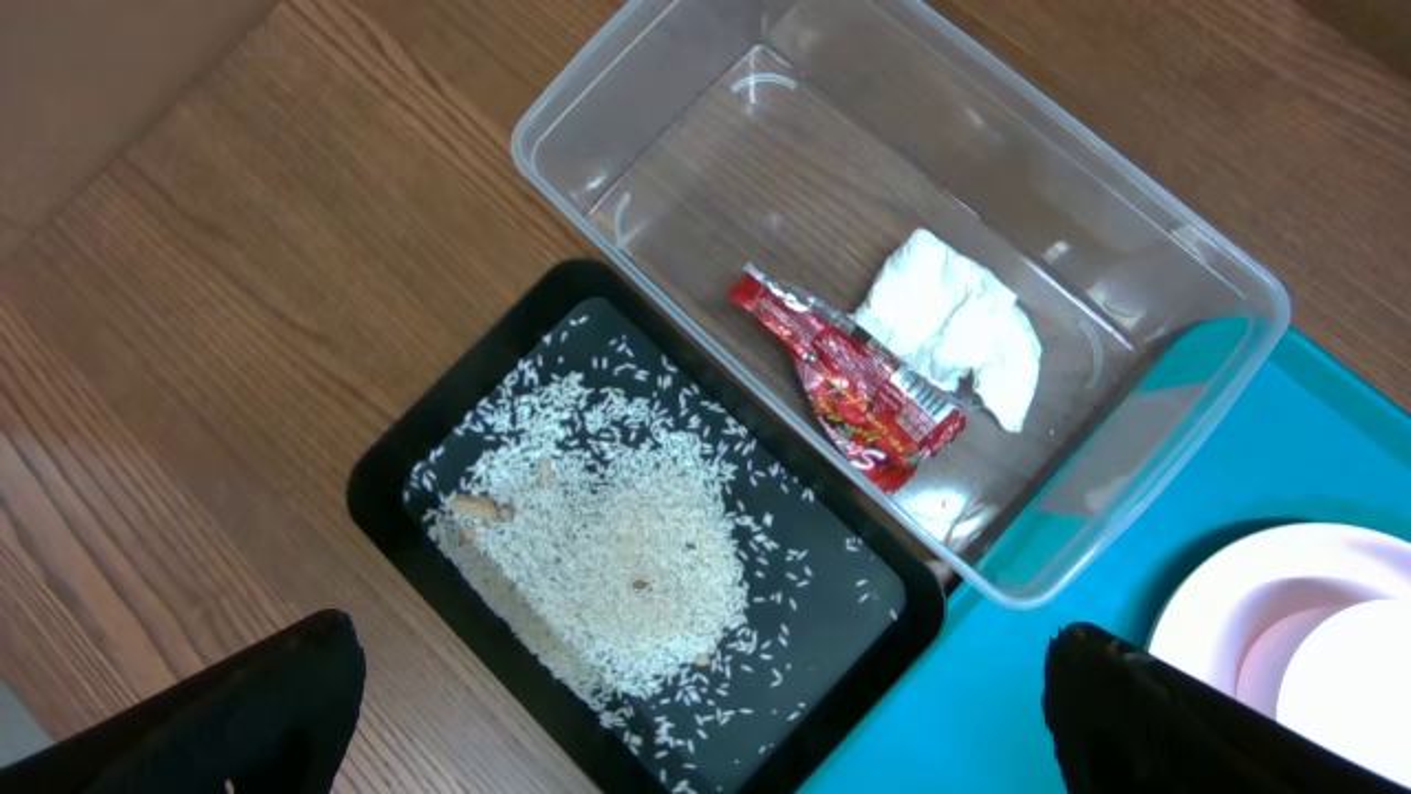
Input: If a visual-servo error is the red wrapper's pixel position minus the rice's, does the x part of that error point left or right?
Output: right
Input: If a lidar swept both from the same distance, which of the rice or the white napkin at x=938, y=312 would it hit with more beams?
Output: the rice
Input: If you listed the objects in the order a Hebrew reader scans a line, which comes last, the red wrapper or the rice?
Output: the rice
Input: If both sat the same distance from one lamp, which of the white napkin at x=938, y=312 or the rice would cast the smaller shadow?
Output: the white napkin
Input: Suppose the planner flips the frame vertically. Which side, right or left, holds the white napkin at x=938, y=312?
Output: right
